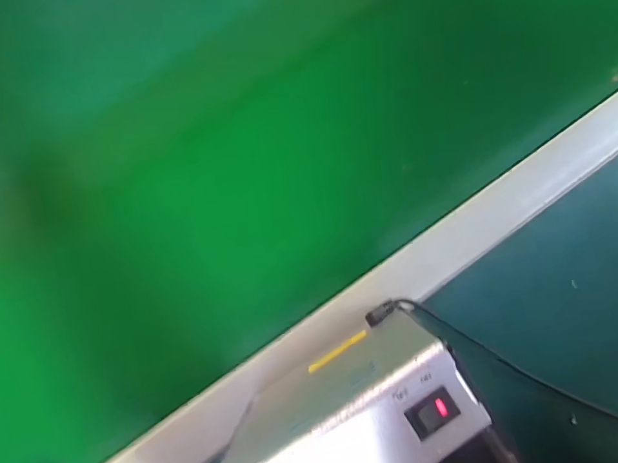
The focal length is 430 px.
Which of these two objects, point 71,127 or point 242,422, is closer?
point 242,422

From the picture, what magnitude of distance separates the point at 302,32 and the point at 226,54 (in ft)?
0.411

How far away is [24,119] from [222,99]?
273 millimetres

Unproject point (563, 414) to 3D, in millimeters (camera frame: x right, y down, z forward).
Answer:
(201, 144, 314)

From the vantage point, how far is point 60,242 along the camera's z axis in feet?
1.651

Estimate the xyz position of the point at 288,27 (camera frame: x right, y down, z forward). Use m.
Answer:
(-0.026, -0.324, 0.692)

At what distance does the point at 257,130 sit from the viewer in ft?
2.447

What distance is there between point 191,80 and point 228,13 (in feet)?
0.375

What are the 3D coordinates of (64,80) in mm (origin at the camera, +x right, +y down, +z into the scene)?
(-262, -166, 517)

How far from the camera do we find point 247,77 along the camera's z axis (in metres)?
0.714

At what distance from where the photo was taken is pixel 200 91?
26.85 inches

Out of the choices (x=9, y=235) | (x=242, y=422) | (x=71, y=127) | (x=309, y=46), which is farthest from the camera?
(x=309, y=46)

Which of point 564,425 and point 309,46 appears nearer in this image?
point 564,425

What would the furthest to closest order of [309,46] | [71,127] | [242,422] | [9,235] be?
[309,46] → [71,127] → [9,235] → [242,422]

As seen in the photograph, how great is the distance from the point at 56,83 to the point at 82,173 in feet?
0.323

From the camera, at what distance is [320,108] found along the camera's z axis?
770 millimetres

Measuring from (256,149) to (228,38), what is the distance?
6.82 inches

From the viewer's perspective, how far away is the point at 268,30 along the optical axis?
0.692 meters

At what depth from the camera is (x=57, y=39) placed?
0.500m

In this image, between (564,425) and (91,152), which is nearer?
(564,425)

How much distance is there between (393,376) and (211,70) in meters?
0.618

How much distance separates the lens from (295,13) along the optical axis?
68.4cm

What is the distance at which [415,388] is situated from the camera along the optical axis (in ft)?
0.585
